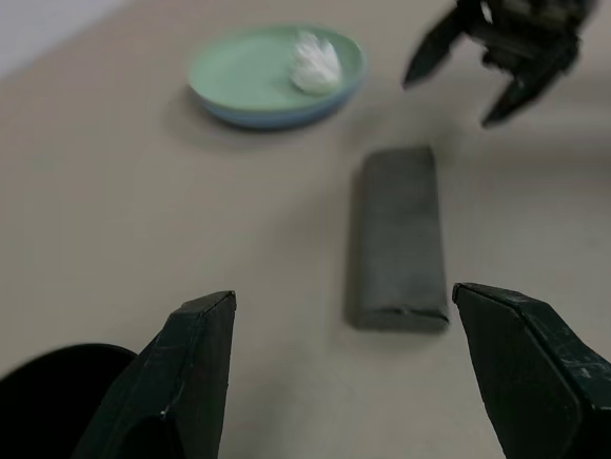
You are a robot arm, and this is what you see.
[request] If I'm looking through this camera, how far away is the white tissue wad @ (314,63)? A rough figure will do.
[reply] Its depth is about 16 inches.
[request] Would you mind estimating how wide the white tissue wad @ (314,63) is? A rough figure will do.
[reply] 2 inches wide.
